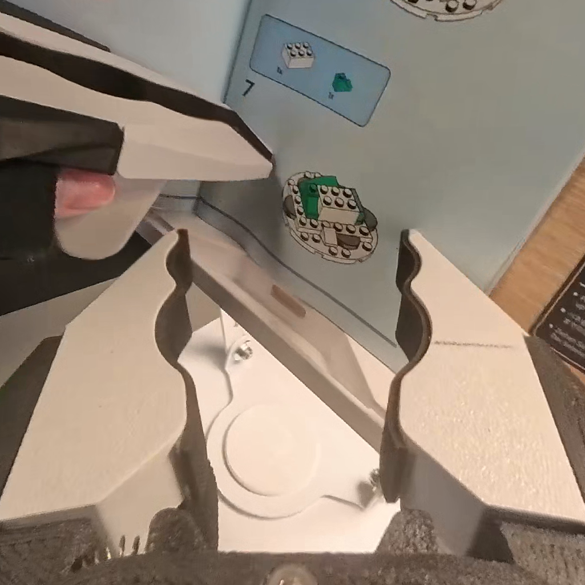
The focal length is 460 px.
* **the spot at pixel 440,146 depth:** 13.6 cm
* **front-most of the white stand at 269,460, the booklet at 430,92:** the booklet
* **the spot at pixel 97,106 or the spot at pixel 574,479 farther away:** the spot at pixel 97,106
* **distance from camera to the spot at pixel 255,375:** 35.0 cm
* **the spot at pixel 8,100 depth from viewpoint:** 10.8 cm
